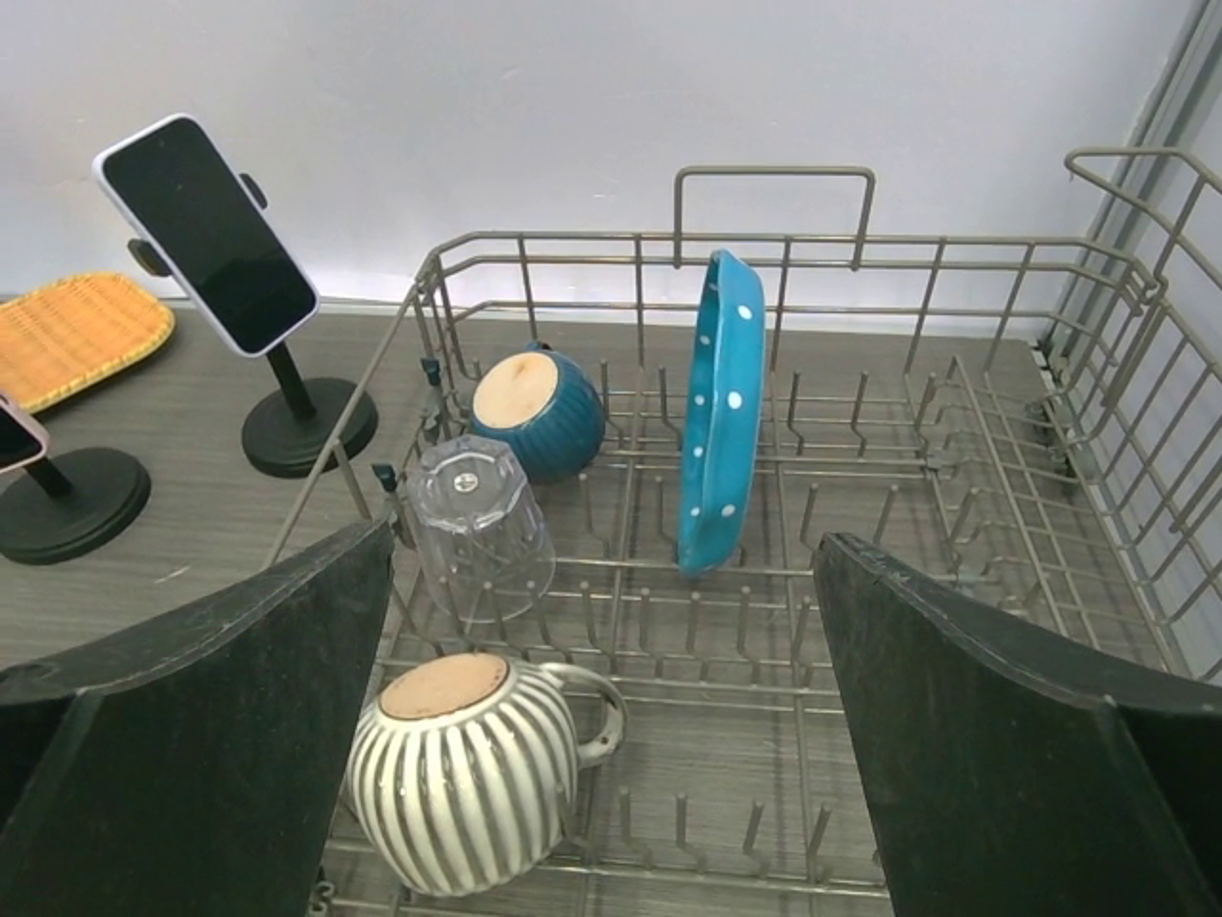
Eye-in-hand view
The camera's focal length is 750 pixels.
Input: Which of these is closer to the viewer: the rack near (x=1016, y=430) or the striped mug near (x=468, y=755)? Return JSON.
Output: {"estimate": "striped mug"}
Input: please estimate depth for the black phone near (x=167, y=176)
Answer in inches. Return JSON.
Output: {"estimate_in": 18}
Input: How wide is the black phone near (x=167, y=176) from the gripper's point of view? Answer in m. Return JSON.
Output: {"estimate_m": 0.07}
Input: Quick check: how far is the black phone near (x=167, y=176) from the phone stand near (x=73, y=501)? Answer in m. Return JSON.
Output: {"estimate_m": 0.27}
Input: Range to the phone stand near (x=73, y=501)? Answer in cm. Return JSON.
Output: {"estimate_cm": 57}
